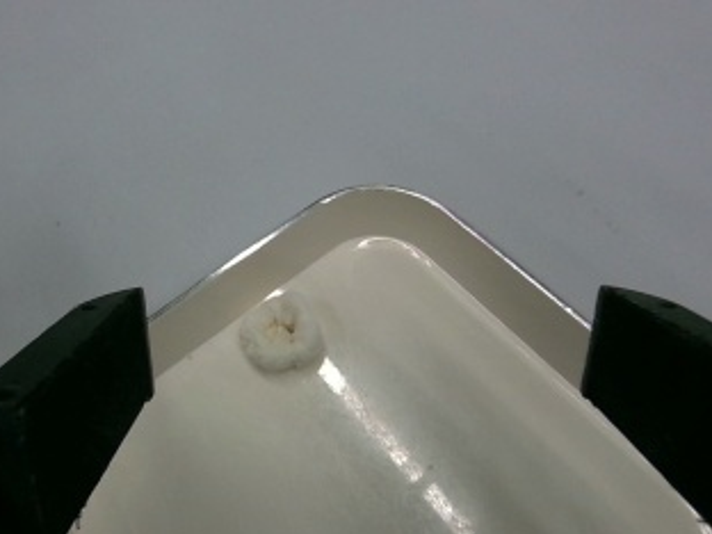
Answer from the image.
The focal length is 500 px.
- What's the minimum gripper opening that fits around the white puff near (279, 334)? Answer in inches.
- I'd say 1.0 in.
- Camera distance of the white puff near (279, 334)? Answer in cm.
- The depth is 14.4 cm.
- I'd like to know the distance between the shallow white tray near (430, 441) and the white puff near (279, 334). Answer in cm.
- approx 5.1 cm
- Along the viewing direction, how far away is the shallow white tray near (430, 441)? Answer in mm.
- Estimated at 134 mm.
